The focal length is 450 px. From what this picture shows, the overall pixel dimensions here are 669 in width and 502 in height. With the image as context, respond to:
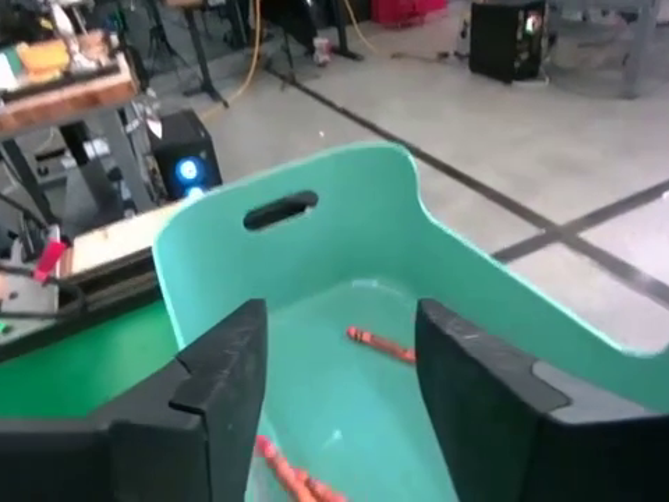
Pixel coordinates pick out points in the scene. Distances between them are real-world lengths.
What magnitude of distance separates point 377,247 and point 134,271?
0.24 meters

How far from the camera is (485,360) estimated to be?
7.7cm

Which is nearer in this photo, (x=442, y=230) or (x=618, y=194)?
(x=442, y=230)

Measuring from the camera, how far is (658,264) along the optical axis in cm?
157.5

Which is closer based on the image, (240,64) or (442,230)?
(442,230)

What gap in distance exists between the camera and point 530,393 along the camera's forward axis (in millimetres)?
67

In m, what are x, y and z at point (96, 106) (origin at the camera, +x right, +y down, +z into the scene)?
(-0.656, -0.398, 1.203)

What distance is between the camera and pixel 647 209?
71.98 inches

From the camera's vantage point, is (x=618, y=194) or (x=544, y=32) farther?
(x=544, y=32)

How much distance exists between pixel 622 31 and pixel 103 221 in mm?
3191

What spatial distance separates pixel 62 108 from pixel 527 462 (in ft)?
4.61

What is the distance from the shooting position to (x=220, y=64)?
420.5 cm

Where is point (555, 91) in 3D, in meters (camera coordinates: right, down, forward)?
(1.385, -1.004, 2.917)

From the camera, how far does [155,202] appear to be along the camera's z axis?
1508 millimetres

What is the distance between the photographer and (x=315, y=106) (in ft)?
10.87

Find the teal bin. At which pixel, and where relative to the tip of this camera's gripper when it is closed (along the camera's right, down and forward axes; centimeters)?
[449,265], offset (7.5, -0.8, 20.8)

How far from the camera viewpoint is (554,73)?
123.45 inches

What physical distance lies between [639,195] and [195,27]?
11.006ft
